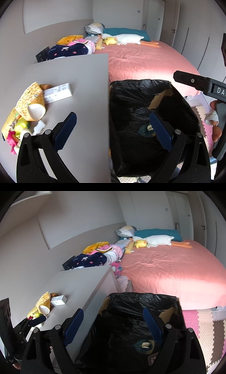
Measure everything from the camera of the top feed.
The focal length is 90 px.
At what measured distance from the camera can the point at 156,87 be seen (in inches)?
16.17

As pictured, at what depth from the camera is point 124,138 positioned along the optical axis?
1.294 feet

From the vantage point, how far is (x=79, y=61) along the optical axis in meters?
0.35

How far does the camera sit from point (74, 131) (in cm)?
15.3

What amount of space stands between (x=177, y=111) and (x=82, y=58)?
504 millimetres

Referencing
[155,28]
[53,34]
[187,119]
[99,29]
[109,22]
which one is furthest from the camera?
[155,28]

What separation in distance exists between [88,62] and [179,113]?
18.20 inches

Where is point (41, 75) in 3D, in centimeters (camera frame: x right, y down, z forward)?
(-30.4, -7.0, 28.8)

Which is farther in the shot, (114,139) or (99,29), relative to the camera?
(99,29)

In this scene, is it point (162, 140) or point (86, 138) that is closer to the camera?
point (162, 140)

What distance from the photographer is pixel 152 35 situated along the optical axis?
10.481ft

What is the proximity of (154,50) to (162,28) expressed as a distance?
2192 mm

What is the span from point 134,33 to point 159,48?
585mm

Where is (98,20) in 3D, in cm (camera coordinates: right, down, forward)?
(-45.1, -214.1, 204.5)

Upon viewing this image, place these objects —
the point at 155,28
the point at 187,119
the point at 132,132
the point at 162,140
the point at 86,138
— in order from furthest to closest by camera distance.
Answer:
the point at 155,28 → the point at 132,132 → the point at 187,119 → the point at 86,138 → the point at 162,140

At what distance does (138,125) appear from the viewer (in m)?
0.45

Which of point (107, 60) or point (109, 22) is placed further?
point (109, 22)

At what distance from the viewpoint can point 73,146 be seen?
5.16 inches

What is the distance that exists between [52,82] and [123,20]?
2895mm

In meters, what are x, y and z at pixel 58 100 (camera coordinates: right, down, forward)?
(-0.143, 0.025, 0.203)

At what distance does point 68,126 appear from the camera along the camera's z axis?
0.08 meters

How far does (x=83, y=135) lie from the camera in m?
0.15

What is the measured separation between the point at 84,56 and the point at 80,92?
0.728 ft
